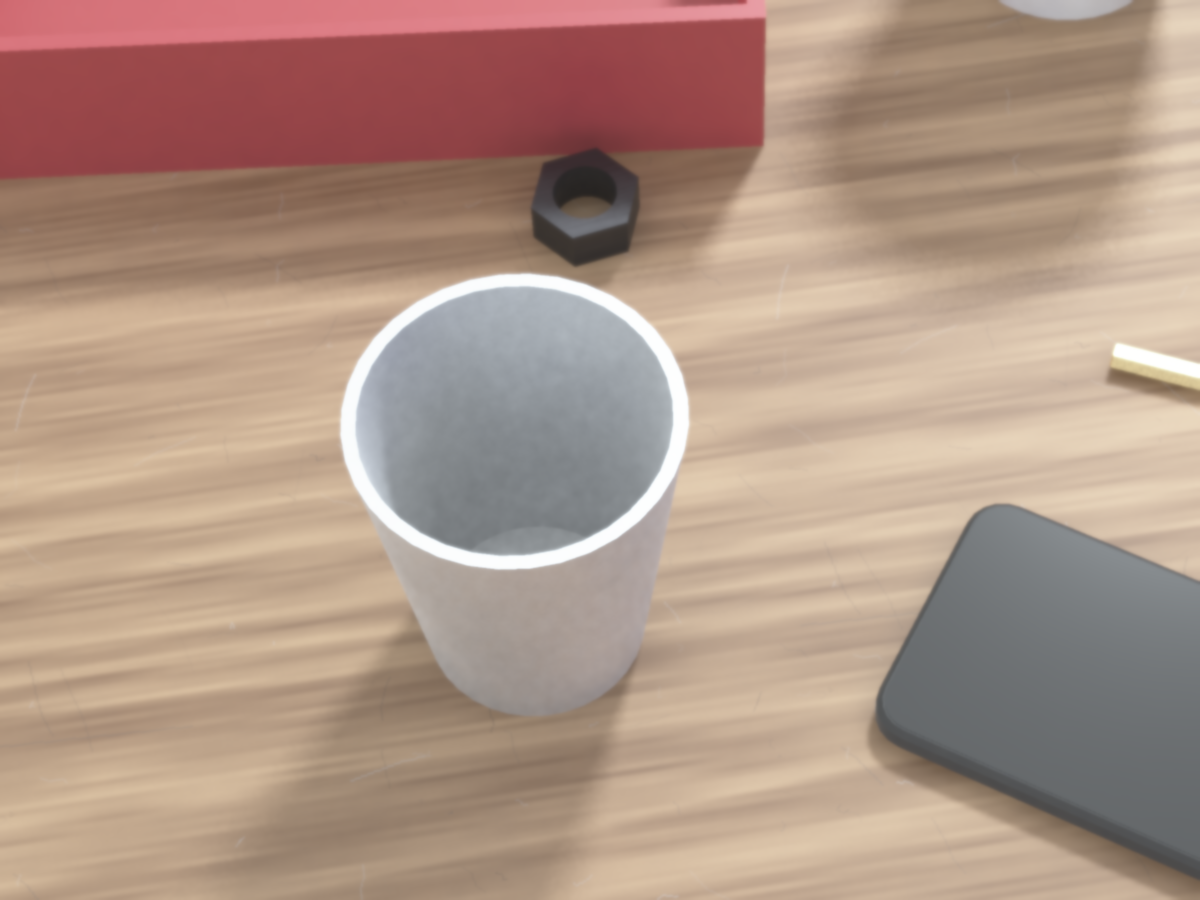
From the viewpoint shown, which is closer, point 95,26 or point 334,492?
point 334,492

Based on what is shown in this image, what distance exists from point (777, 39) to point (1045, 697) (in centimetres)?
21.4

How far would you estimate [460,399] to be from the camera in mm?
723

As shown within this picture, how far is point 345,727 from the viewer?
0.745 meters

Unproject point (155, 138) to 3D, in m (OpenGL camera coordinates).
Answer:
(-0.117, 0.082, -0.821)

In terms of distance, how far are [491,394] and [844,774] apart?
122 mm

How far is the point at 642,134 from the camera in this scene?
2.708 feet

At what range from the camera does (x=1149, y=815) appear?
71.7 cm

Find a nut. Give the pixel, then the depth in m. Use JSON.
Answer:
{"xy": [580, 183], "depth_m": 0.819}

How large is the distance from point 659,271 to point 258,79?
0.115m

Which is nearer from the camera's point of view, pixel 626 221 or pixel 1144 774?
pixel 1144 774

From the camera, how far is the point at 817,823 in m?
0.727

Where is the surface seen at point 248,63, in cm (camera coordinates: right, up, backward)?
(-9.0, 9.9, -79.6)

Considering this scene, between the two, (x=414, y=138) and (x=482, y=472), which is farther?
(x=414, y=138)

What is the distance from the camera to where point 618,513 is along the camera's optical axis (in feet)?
2.449

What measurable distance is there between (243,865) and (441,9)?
257 millimetres

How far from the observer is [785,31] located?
2.794 feet

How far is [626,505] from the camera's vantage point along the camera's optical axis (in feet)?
2.428
